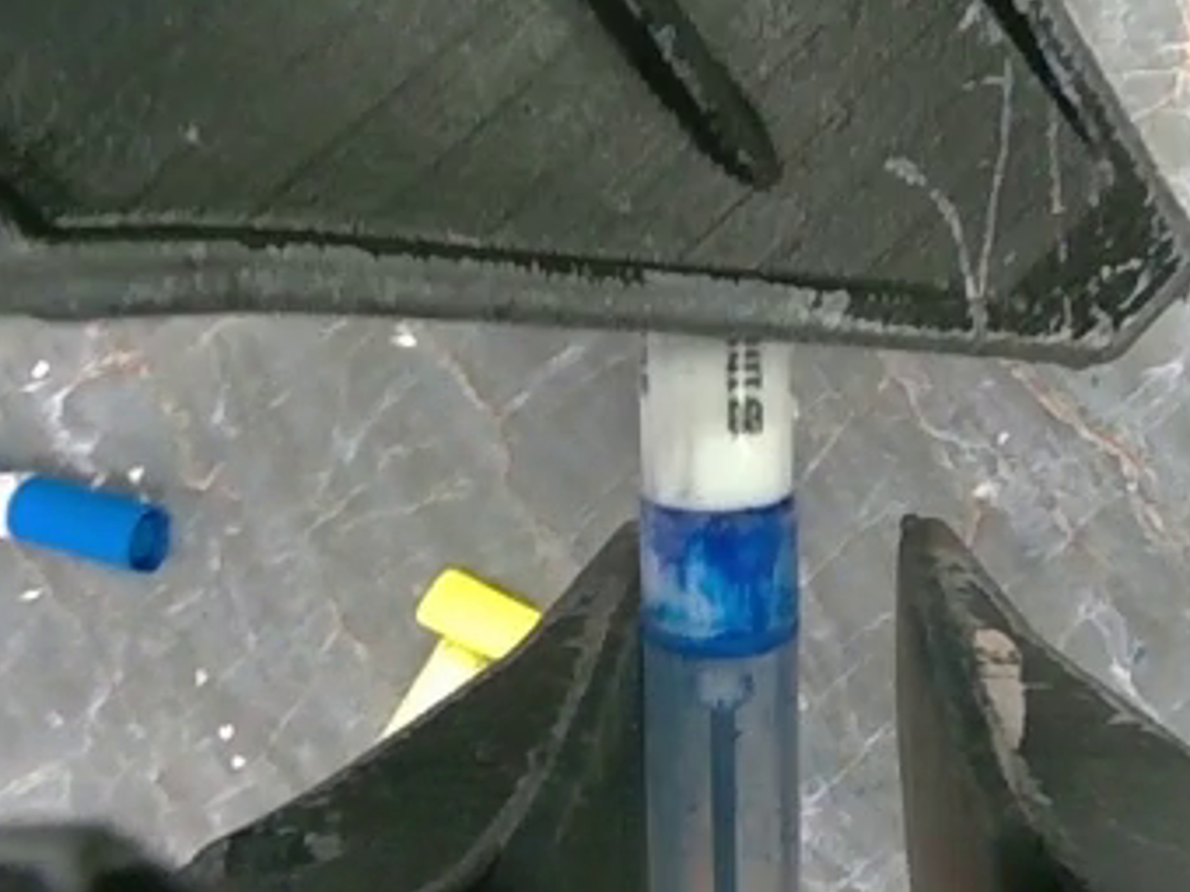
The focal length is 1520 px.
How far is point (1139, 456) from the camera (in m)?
0.28
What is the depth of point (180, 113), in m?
0.08
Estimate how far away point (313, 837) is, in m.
0.08
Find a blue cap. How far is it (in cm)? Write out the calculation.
Location: (75, 519)
Edges: (8, 503), (171, 543)
Size in pixels = sqrt((171 - 8)**2 + (543 - 503)**2) = 168 px
Physical size ~ 3.5 cm
Distance from the camera = focal length * physical size / size in pixels = 1520 * 3.5 / 168 = 31.7 cm
